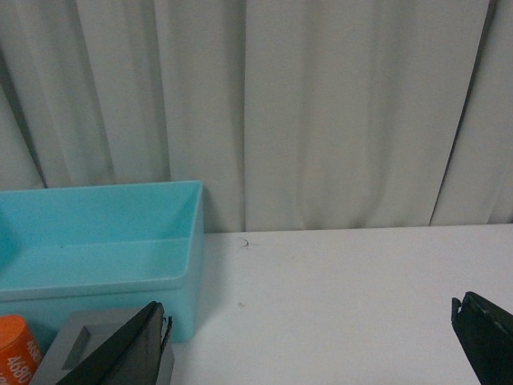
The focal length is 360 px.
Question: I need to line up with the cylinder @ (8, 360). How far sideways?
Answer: Left: 0.240 m.

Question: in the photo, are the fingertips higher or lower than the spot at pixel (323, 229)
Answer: Lower.

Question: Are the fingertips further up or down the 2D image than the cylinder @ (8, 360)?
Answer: Up.

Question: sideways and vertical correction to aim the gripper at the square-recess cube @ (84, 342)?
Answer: Left: 0.176 m; down: 0.190 m.

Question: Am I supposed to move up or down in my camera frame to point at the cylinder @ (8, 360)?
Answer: Down.

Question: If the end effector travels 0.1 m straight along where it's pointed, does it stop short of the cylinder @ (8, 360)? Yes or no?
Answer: Yes.

